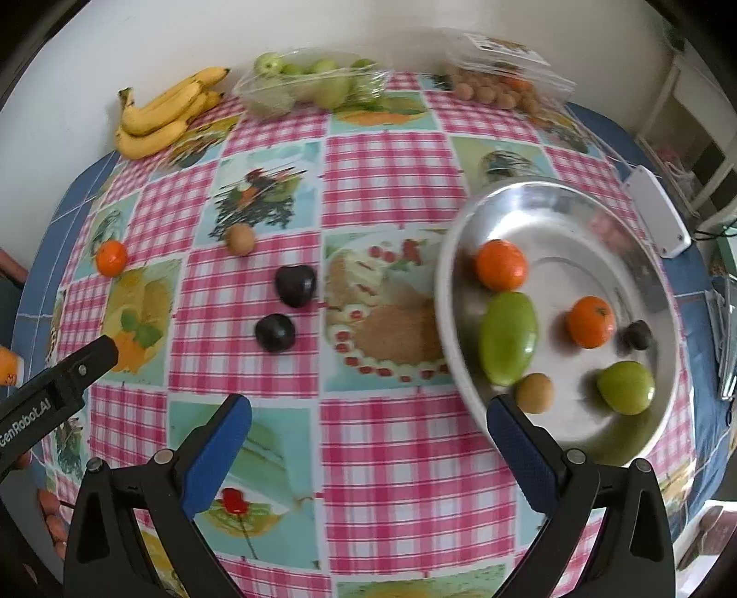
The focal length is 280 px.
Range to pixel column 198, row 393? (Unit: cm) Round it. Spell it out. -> Seventeen centimetres.
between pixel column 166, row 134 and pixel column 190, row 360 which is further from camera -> Pixel column 166, row 134.
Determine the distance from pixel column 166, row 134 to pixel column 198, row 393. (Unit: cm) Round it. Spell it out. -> Thirty-seven centimetres.
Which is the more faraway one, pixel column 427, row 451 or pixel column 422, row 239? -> Pixel column 422, row 239.
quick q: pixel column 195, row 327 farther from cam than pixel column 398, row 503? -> Yes.
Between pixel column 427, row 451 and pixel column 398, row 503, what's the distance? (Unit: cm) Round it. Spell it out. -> Four centimetres.
